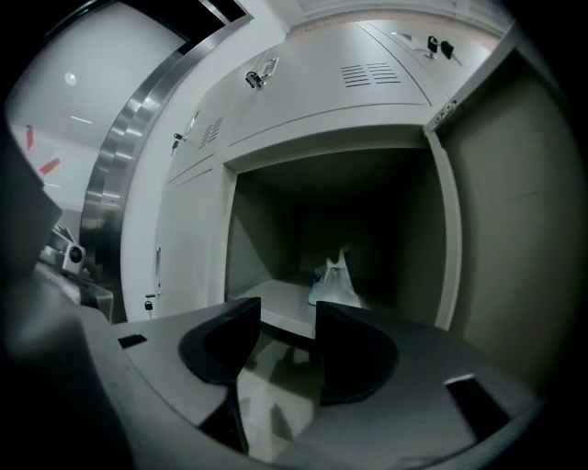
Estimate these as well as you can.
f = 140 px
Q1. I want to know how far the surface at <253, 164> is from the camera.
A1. Roughly 18 centimeters from the viewpoint.

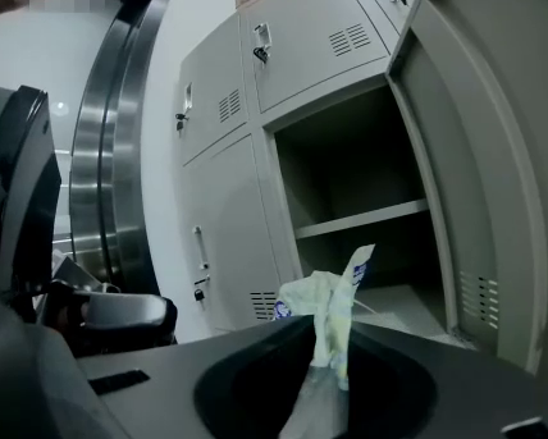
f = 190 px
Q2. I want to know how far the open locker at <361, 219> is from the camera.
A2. Roughly 32 centimeters from the viewpoint.

